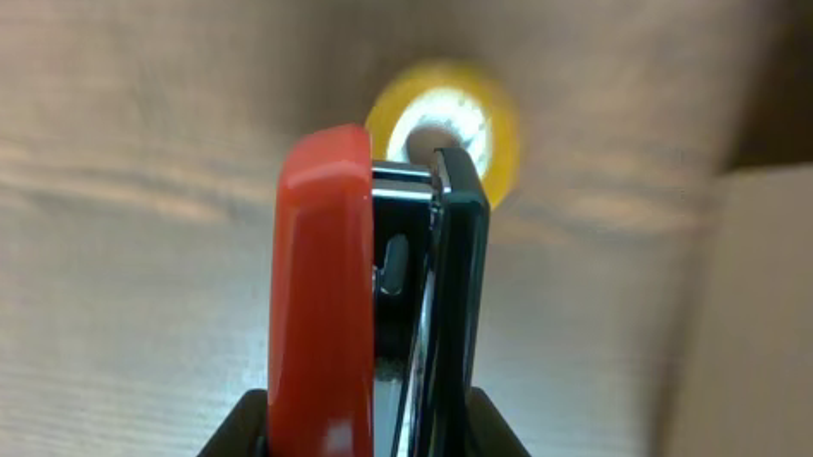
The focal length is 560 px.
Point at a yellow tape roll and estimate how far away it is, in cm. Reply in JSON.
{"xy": [441, 97], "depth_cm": 19.6}
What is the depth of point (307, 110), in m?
0.208
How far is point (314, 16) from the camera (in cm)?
20.6
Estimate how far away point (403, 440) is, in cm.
8.3
